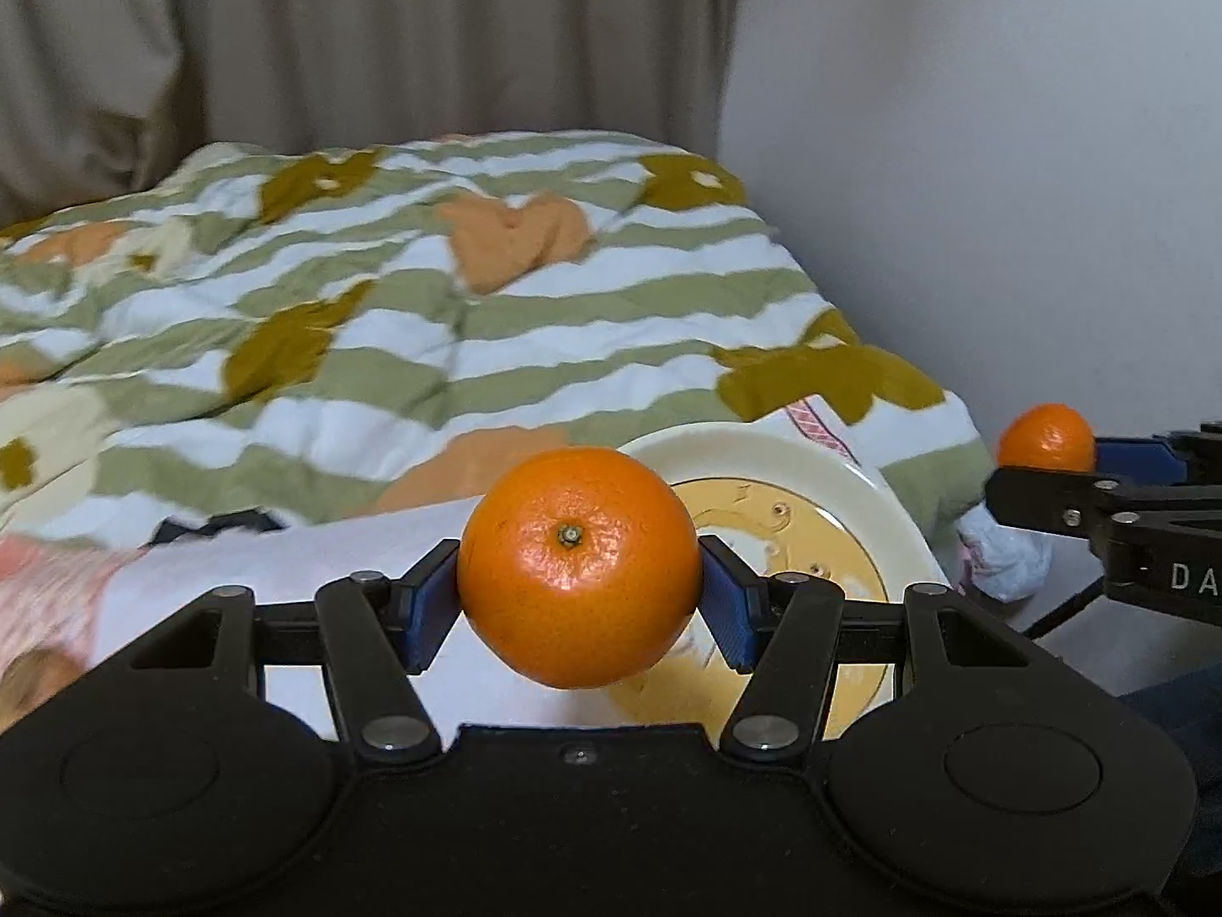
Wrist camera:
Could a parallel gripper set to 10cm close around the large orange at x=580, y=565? yes
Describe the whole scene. A black gripper holds an orange fruit between its two jaws, above a round plate and a white surface. Behind it is a bed with a striped, patterned cover, with a curtain at the back and a plain wall on the right. At the right edge, a second black gripper holds another orange fruit.
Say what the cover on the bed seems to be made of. Soft fabric
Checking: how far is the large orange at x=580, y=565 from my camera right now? approx. 12.3cm
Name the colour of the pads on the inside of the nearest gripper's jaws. Dark blue
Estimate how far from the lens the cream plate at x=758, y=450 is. approx. 34.6cm
